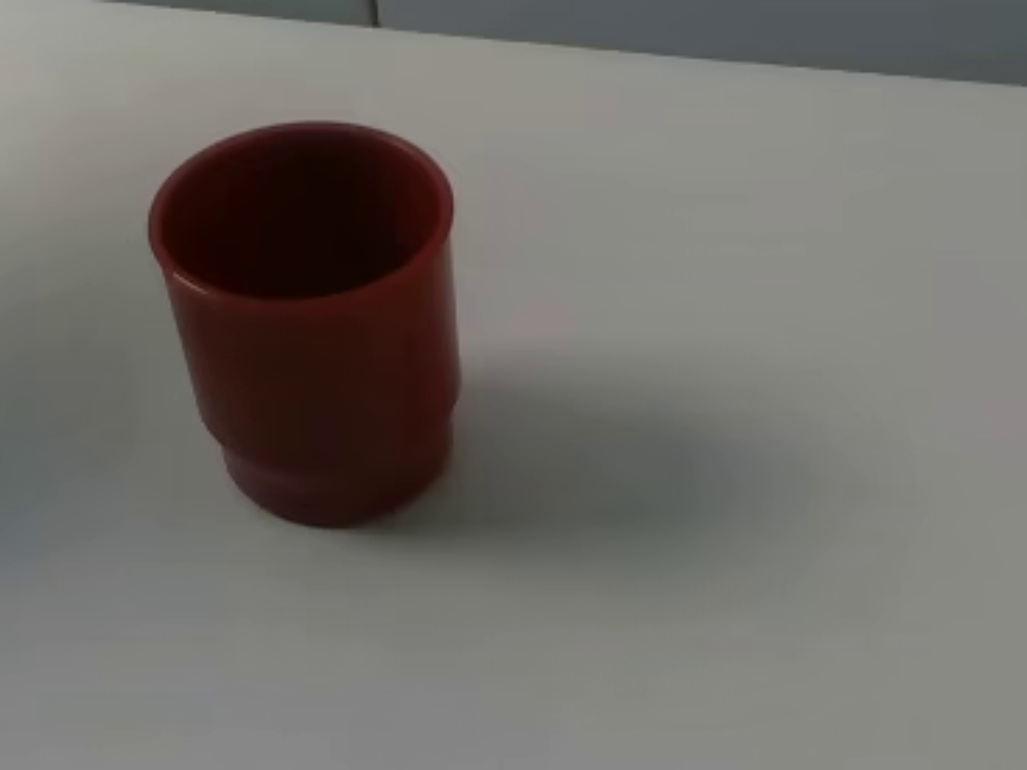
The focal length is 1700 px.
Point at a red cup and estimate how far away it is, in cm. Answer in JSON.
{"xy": [309, 326], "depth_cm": 39.6}
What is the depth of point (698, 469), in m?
0.48
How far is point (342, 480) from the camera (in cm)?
44.1
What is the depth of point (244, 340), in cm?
40.2
